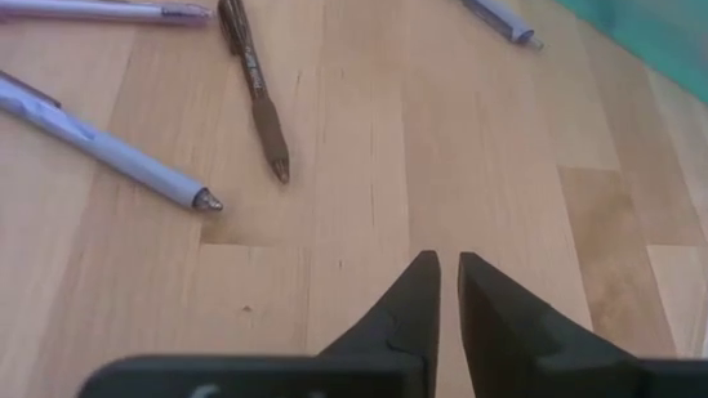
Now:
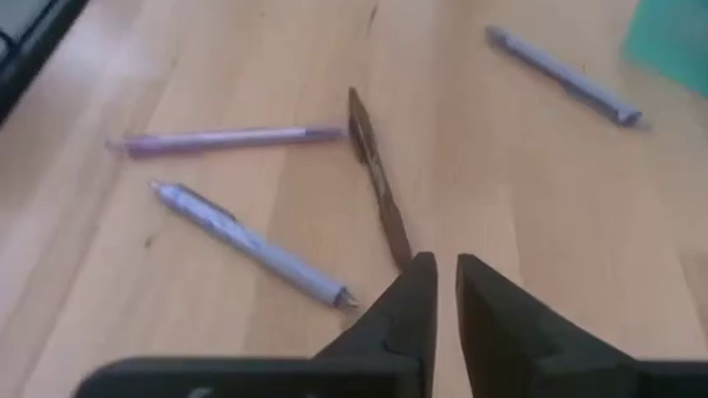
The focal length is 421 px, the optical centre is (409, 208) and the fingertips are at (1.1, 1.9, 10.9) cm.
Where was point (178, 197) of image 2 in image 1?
out of view
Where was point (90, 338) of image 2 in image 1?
out of view
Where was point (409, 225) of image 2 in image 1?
[287, 124]
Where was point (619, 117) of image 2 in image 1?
[513, 35]
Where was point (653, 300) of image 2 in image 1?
[532, 211]
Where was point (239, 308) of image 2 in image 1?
[65, 210]
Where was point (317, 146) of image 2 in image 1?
[178, 30]
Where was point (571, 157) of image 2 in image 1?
[465, 70]
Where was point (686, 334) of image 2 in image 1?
[559, 243]
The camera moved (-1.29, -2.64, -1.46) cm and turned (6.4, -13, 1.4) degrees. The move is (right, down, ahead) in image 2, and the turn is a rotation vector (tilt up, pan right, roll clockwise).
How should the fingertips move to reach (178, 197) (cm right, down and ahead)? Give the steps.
In image 1: out of view, so can't triangulate
Depth ≈ 23.7 cm
Right of the camera = (x - centre x) · depth / focal length = (178 - 409) · 23.7 / 421 = -13.0 cm
Down from the camera = (y - centre y) · depth / focal length = (197 - 208) · 23.7 / 421 = -0.6 cm
Offset = (right, down, depth) - fingertips = (-13.0, -0.6, 23.7) - (1.1, 1.9, 10.9) = (-14.1, -2.5, 12.8) cm
Would the fingertips close on that exact spot? no
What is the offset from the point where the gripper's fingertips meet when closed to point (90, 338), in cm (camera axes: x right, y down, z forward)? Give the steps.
In image 1: out of view, so can't triangulate
Depth ≈ 20.5 cm
Right of the camera ≈ -15.7 cm
Down from the camera ≈ 6.4 cm
Offset = (right, down, depth) - fingertips = (-15.7, 6.4, 20.5) - (1.1, 1.9, 10.9) = (-16.8, 4.5, 9.6) cm
Would the fingertips close on that exact spot? no
